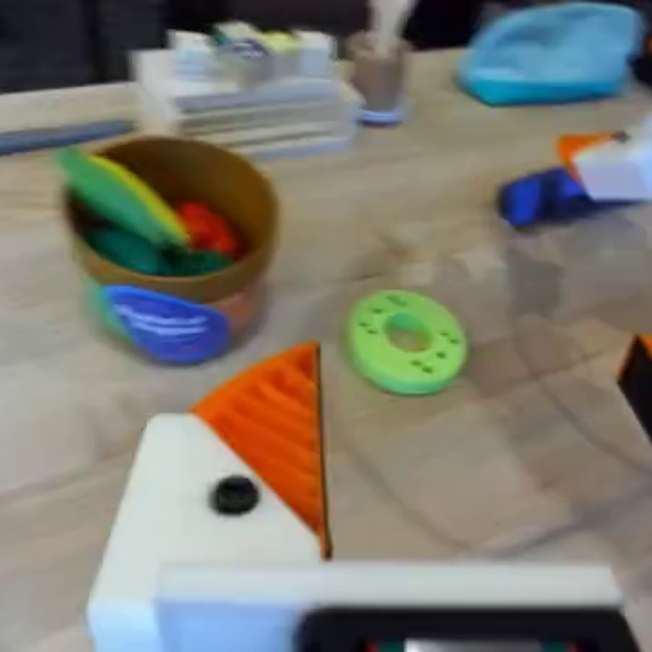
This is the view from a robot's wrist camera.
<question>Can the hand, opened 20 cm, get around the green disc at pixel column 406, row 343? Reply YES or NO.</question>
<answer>YES.</answer>
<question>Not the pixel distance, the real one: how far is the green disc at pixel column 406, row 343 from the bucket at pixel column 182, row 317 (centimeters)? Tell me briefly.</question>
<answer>Looks like 17.9 cm.</answer>
